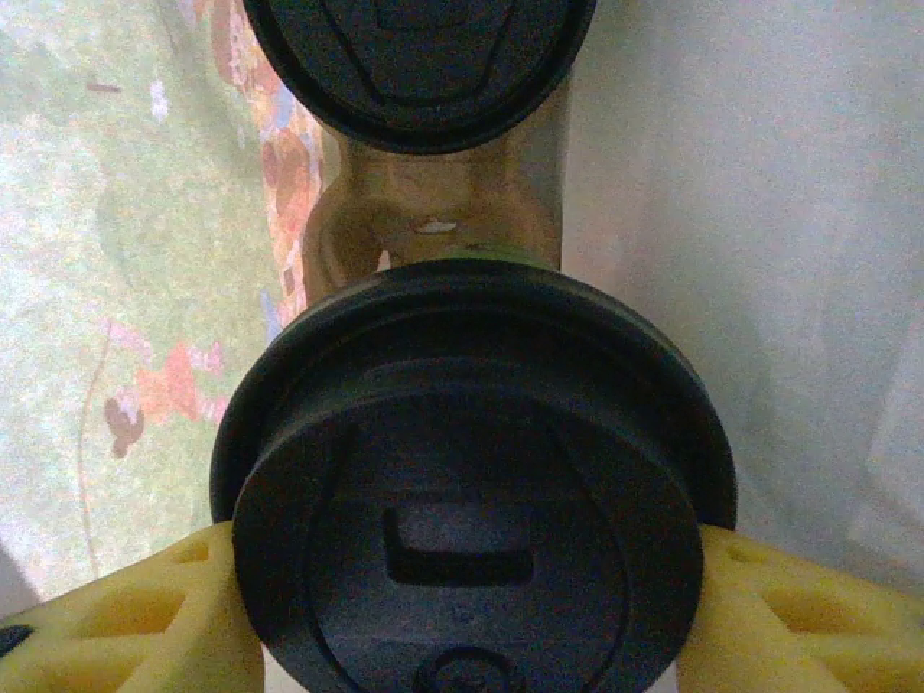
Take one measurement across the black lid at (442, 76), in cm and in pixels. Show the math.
True size ≈ 7.1 cm
Opposite edges: (280, 76), (563, 76)
Size in the image = 563 − 280 = 283 px
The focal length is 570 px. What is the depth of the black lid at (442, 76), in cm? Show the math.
Distance = focal length × true size ÷ size in the image = 570 × 7.1 ÷ 283 = 14.3 cm
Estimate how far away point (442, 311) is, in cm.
8.1
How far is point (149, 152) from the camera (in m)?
0.124
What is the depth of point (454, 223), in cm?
25.4
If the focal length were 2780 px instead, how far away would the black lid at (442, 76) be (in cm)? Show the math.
Distance = focal length × true size ÷ size in the image = 2780 × 7.1 ÷ 283 = 69.7 cm
